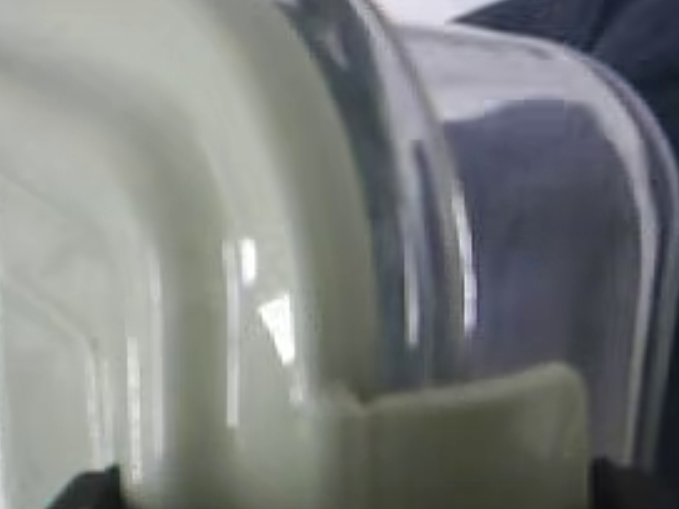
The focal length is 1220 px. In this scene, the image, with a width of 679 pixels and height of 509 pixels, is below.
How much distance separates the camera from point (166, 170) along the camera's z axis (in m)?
0.097

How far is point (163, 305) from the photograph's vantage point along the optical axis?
97 mm

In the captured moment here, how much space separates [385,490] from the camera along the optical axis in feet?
0.299

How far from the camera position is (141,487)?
0.342ft

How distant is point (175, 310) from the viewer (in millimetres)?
97

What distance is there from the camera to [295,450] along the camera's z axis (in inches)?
3.63

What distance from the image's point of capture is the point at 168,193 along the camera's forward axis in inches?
3.79

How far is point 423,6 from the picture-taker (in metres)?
0.697

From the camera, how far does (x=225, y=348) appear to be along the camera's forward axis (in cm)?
9.6
